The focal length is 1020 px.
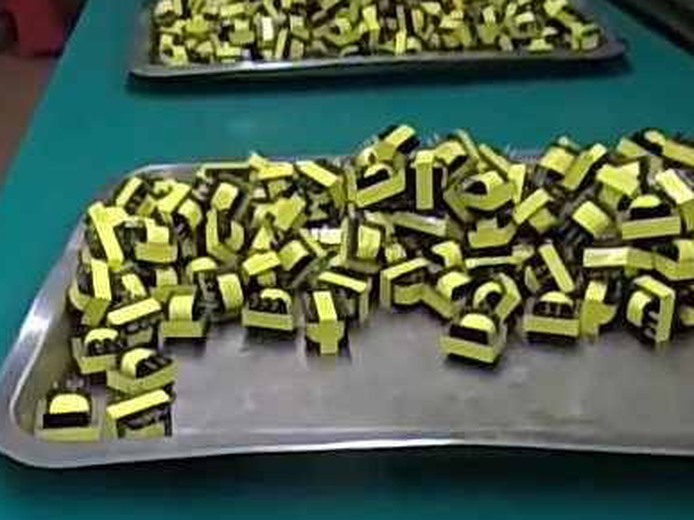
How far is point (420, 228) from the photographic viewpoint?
0.528 metres

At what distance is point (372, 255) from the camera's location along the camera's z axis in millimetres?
497

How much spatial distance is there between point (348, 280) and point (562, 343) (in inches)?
4.08

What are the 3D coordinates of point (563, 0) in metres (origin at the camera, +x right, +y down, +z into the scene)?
(0.177, -0.212, 0.868)

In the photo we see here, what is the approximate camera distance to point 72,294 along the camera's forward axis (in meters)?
0.461

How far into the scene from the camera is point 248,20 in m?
0.836

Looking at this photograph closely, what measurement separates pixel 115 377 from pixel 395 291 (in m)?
0.146

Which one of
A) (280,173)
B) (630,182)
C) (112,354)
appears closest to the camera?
(112,354)

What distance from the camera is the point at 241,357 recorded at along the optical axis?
465 mm

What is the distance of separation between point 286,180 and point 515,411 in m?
0.198

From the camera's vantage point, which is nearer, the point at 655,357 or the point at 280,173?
the point at 655,357

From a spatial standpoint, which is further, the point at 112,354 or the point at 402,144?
the point at 402,144

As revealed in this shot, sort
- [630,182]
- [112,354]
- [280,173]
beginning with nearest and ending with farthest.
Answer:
[112,354] → [630,182] → [280,173]

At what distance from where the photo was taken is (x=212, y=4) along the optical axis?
0.846m

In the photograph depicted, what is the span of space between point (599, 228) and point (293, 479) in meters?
0.202

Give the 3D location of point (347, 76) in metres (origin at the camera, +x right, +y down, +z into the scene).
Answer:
(-0.001, -0.141, 0.796)

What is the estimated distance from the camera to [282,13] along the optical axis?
32.82 inches

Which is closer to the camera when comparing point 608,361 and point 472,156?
point 608,361

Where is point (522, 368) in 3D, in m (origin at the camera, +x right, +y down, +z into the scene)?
(0.078, 0.049, 0.460)

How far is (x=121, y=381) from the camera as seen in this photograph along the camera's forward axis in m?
0.424

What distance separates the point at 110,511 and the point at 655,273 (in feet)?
0.874

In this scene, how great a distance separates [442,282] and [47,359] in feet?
0.617

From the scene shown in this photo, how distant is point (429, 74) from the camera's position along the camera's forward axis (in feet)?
2.659
